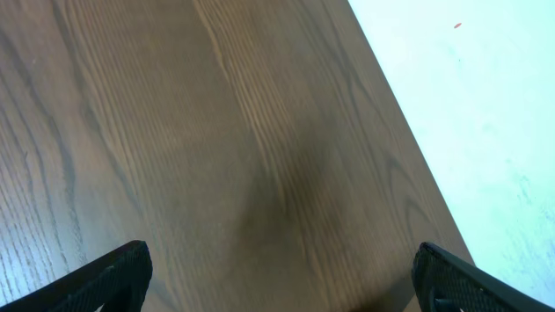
Out of point [266, 33] and point [182, 123], which is closer in? -> Point [182, 123]
Which one's further back, point [230, 107] or point [0, 173]? -> Point [230, 107]
distance camera point [163, 199] -> 369mm
